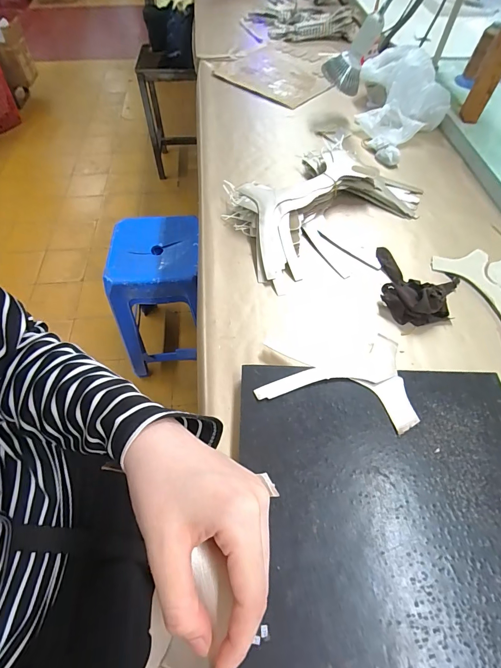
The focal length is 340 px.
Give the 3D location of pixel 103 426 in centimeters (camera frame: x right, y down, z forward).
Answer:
(-9.8, 6.2, 22.7)

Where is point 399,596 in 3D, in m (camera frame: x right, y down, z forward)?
(0.127, 0.223, 0.288)

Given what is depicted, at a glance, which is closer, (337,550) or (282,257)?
(337,550)

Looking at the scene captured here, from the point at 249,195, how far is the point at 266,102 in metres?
0.35

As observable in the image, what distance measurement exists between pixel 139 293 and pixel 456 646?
80.8 centimetres

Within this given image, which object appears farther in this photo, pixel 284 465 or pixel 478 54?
pixel 478 54

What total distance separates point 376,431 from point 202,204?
1.508 feet

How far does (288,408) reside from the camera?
1.229 ft

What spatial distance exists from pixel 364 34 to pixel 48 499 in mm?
853

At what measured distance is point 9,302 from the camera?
1.020 ft

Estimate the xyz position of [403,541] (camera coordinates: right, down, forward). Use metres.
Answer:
(0.139, 0.189, 0.309)

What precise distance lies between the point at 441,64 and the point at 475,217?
1.624ft

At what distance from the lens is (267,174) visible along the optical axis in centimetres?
62.7

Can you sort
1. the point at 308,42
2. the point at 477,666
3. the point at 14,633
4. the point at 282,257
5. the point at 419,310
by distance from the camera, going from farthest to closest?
the point at 308,42 → the point at 282,257 → the point at 419,310 → the point at 14,633 → the point at 477,666

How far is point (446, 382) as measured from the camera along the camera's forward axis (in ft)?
1.28

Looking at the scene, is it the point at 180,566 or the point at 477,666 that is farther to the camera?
the point at 477,666

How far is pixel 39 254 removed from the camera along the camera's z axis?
4.778 feet

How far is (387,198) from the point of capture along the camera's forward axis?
1.914 ft

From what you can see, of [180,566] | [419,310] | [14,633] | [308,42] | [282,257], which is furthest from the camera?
[308,42]

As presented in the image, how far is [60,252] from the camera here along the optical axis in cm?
142.4

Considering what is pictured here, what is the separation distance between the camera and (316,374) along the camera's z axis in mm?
394

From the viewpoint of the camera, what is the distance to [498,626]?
0.910ft

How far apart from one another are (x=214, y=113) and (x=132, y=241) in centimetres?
36.7
